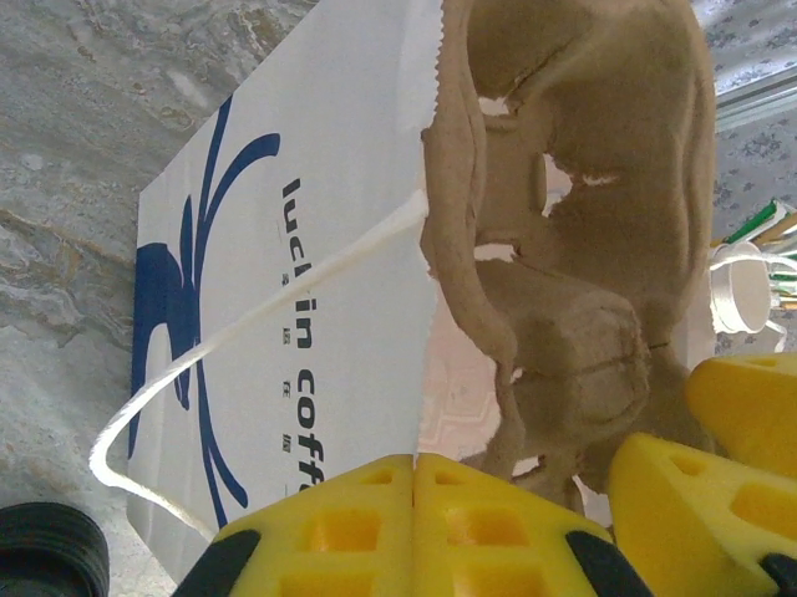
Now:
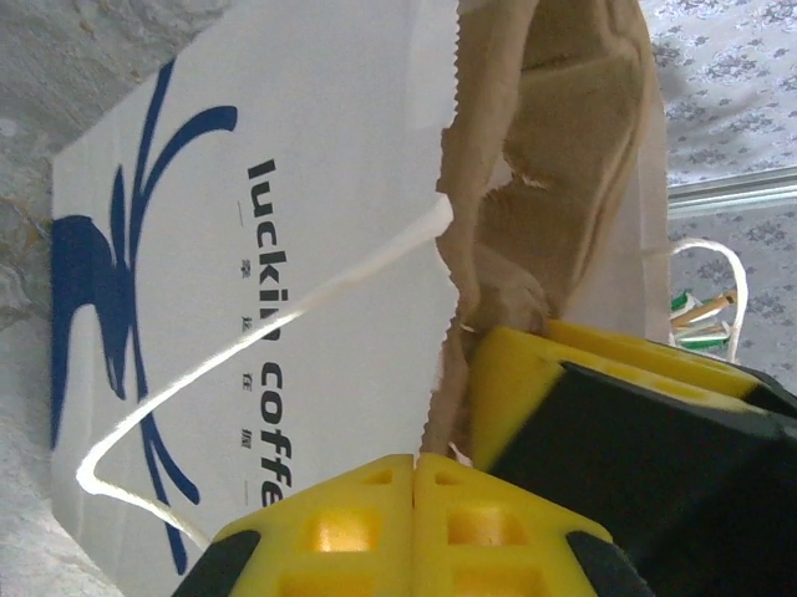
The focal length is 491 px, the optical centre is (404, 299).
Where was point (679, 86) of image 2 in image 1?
out of view
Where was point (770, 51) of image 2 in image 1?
out of view
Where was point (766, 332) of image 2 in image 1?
out of view
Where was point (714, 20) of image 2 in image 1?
out of view
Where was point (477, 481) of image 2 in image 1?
on the gripper
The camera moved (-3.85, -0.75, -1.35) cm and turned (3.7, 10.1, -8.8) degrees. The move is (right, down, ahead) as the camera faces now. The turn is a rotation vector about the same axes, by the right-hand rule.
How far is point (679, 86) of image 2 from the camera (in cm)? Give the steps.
Match in image 1: out of view, so can't triangulate
Estimated depth ≈ 62.1 cm
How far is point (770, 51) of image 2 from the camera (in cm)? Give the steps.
Match in image 1: out of view, so can't triangulate
Estimated depth ≈ 54.7 cm
